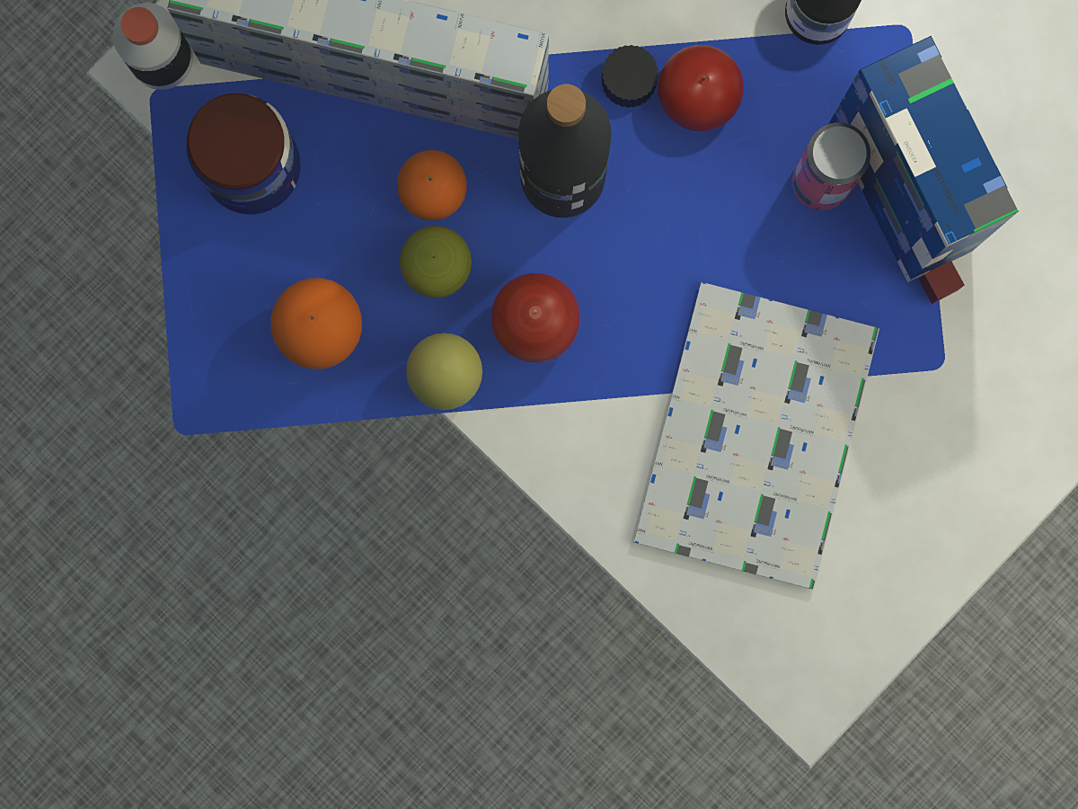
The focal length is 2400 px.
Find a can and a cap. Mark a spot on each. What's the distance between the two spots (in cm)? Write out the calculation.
Can: at (831, 165), depth ≈ 200.9 cm
Cap: at (629, 75), depth ≈ 211.9 cm
Offset across the image ≈ 18.8 cm
Depth offset = 211.9 − 200.9 = 11.0 cm
Straight-line distance = √(offset across the image² + depth offset²) = √(18.8² + 11.0²) = 21.8 cm
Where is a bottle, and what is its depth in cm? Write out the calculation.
Pixel: (563, 151)
Opposite edges: (519, 150), (609, 150)
Size in pixels = 609 − 519 = 90 px
Actual size ≈ 7.3 cm
Depth = focal length × actual size ÷ size in pixels = 2400 × 7.3 ÷ 90 = 194.7 cm
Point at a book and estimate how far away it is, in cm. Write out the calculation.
Pixel: (756, 435)
Opposite edges: (723, 565), (790, 306)
Size in pixels = √((790 − 723)² + (565 − 306)²) = 268 px
Actual size ≈ 23.7 cm
Depth = focal length × actual size ÷ size in pixels = 2400 × 23.7 ÷ 268 = 212.2 cm
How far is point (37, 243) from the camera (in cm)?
279.6
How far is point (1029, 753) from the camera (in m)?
2.741
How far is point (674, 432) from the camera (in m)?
2.113
